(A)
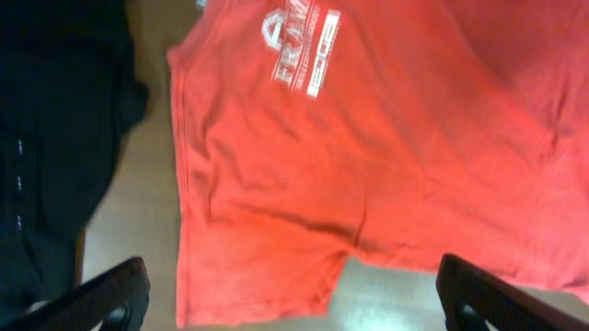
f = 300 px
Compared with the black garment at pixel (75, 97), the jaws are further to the right in the image.
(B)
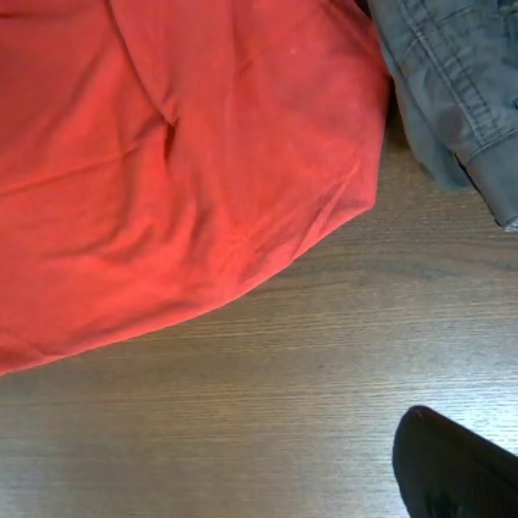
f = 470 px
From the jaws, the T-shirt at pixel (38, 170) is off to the left as seen in the photo.
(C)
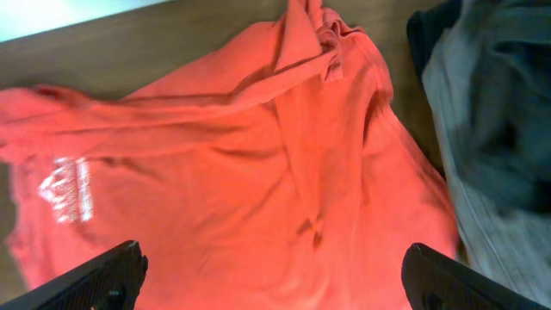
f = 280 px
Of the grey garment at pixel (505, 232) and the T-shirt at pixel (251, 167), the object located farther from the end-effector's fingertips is the T-shirt.
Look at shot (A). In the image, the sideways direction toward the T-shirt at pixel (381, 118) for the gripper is right.
